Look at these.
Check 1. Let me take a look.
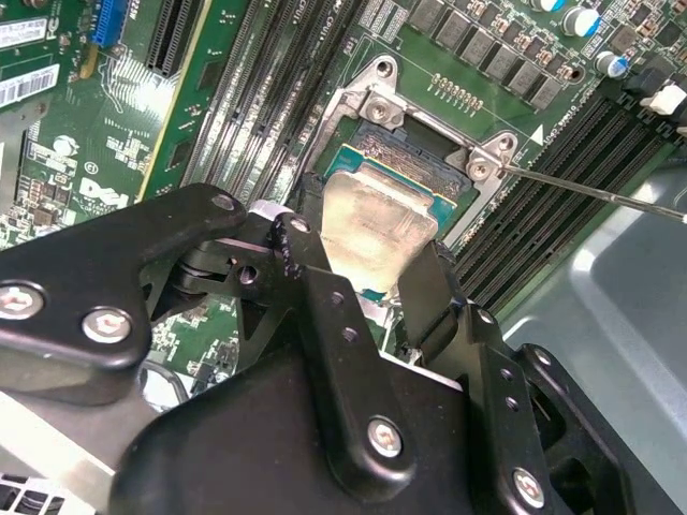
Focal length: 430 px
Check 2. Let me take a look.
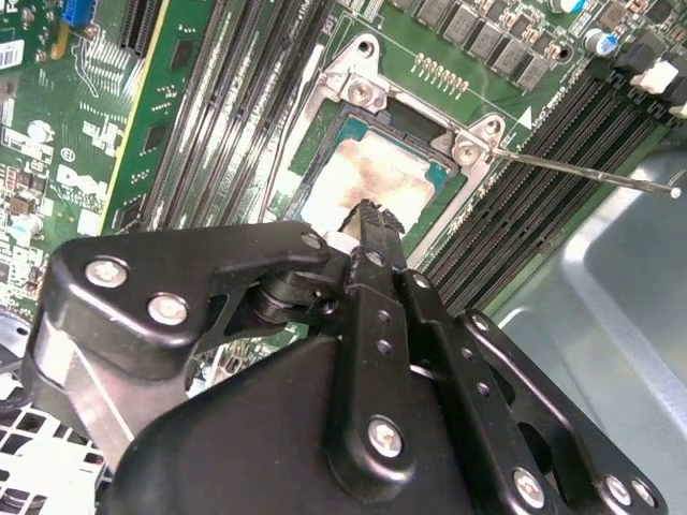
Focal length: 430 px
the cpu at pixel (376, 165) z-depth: 16.1 centimeters
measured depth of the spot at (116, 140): 16.1 centimeters
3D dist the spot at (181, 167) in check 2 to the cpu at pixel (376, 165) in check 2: 7.5 centimeters
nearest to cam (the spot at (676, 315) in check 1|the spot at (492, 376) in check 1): The spot at (492, 376) in check 1
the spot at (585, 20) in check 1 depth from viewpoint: 13.4 centimeters
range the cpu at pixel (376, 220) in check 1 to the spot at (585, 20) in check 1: 9.2 centimeters
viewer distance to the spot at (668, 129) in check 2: 16.1 centimeters
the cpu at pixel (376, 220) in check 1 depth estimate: 14.6 centimeters
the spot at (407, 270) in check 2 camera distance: 13.0 centimeters
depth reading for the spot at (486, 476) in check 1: 6.8 centimeters
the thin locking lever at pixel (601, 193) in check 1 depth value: 12.3 centimeters
